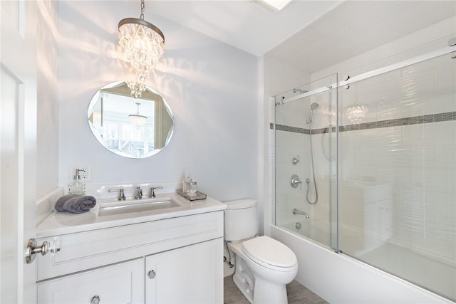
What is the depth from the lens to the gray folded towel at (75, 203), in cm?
103.1
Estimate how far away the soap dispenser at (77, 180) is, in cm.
122.8
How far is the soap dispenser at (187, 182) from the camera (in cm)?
151.8
